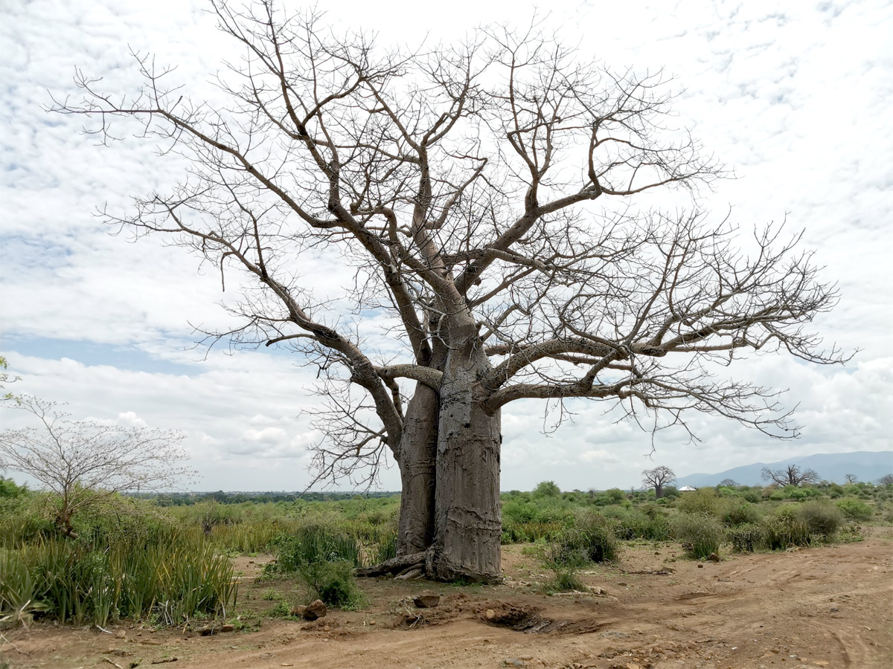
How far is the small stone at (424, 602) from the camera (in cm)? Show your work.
Edges: (413, 601), (440, 600)
Real size ≈ 26.7 cm
Apparent size = √((440 - 413)² + (601 - 600)²) = 27 px
Focal length ≈ 630 px
Depth = focal length × real size / apparent size = 630 × 26.7 / 27 = 623.0 cm
